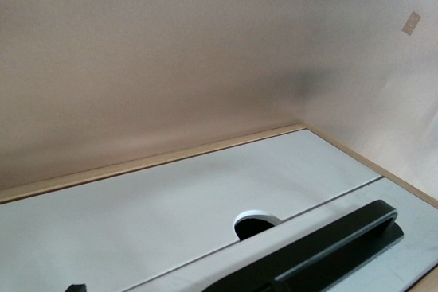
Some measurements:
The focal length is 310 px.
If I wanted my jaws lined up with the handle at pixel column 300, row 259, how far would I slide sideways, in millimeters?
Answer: 69 millimeters right, more or less.
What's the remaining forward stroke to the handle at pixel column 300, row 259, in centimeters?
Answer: I'd say 1.4 centimeters.
